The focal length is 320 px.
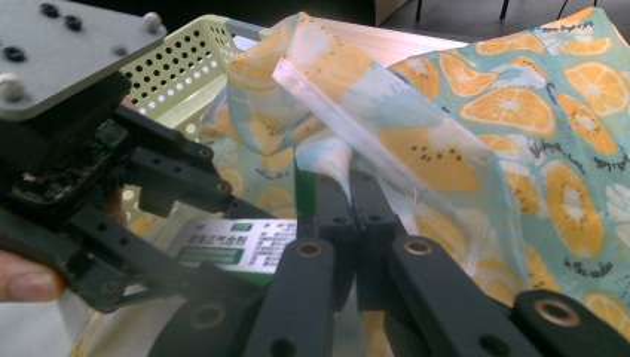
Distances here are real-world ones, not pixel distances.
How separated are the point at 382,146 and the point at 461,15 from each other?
1853 millimetres

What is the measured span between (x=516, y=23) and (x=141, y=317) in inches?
70.86

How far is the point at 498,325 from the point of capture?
0.050 meters

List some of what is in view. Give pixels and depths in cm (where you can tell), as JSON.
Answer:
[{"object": "box", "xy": [236, 241], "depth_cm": 14.9}, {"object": "basket", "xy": [179, 67], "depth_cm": 44.5}, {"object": "fabric", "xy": [461, 127]}]

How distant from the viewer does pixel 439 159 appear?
0.452 ft

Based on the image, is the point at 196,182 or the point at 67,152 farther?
the point at 196,182

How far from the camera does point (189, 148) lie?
0.170 m

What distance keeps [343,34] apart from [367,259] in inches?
18.74

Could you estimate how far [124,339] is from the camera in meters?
0.242

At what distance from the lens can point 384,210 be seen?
8.6cm

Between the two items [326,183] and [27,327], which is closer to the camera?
[326,183]

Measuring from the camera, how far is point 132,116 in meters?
0.160

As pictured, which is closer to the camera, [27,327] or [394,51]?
[27,327]

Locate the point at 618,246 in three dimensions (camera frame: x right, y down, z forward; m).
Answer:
(0.165, 0.037, 0.174)

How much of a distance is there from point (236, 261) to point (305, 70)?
0.295ft

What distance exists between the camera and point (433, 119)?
13.8 centimetres

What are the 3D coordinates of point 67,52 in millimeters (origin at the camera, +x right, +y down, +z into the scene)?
(-83, -42, 108)

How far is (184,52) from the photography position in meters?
0.447
